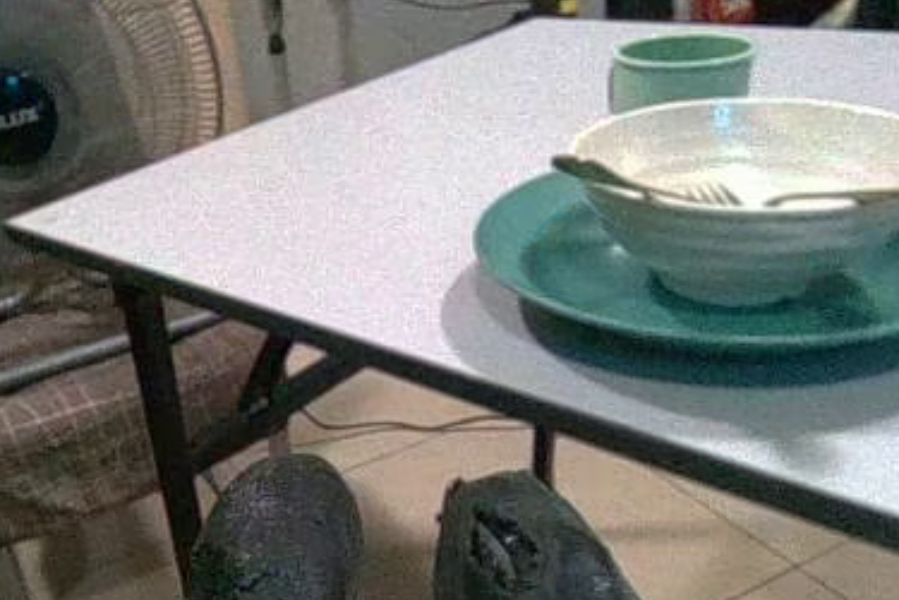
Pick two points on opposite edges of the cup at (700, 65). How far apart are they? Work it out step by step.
Actual size ≈ 7.5 cm
Opposite edges: (610, 78), (750, 58)
Size in the image = √((750 - 610)² + (78 - 58)²) = 141 px
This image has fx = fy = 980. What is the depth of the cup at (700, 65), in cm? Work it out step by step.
Distance from the camera = focal length × actual size / size in the image = 980 × 7.5 / 141 = 52.1 cm
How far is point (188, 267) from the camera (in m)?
0.581
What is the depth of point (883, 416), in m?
0.374
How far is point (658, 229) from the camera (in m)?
0.399
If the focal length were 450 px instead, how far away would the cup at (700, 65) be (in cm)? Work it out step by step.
Distance from the camera = focal length × actual size / size in the image = 450 × 7.5 / 141 = 23.9 cm
